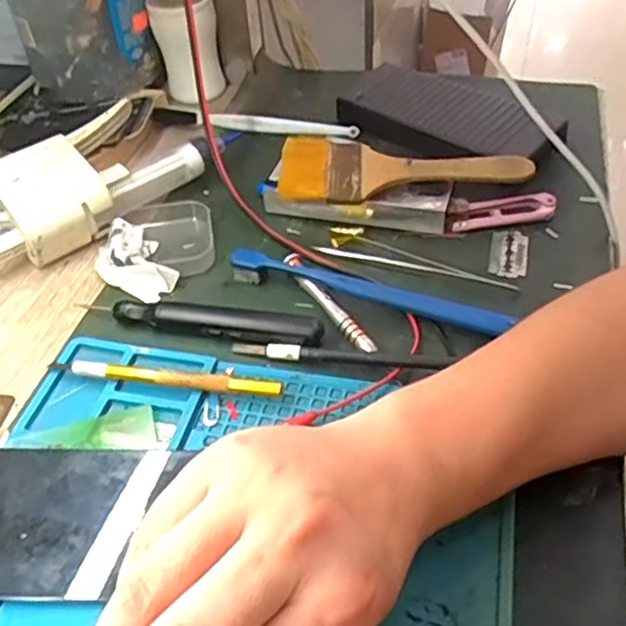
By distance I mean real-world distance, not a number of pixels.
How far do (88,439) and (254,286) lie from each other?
0.14 meters

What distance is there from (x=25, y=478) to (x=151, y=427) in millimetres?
62

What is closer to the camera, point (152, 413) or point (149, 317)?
point (152, 413)

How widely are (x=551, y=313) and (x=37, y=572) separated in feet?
0.82

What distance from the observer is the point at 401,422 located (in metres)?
0.26

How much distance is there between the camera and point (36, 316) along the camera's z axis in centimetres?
41.0

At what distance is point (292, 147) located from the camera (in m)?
0.45

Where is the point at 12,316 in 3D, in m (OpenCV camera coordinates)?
(-0.188, 0.002, 0.413)

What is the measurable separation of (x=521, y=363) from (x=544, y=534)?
76mm

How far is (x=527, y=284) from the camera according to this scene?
393 mm

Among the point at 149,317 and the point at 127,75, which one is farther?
the point at 127,75

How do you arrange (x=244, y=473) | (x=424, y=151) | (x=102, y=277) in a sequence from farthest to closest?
(x=424, y=151)
(x=102, y=277)
(x=244, y=473)

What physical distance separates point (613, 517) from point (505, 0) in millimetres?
2207

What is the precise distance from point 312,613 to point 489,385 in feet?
0.41

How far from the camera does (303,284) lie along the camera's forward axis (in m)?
0.40

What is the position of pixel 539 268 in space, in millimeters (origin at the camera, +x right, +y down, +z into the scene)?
(139, -28, 405)

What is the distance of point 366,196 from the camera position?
1.388 ft

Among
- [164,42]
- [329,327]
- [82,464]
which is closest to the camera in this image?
[82,464]

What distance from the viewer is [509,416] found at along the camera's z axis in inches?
10.28

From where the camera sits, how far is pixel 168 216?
0.46 metres

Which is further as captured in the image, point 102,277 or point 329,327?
point 102,277

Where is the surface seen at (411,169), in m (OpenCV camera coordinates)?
(0.065, -0.095, 0.435)

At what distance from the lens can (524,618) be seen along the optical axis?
0.26 meters
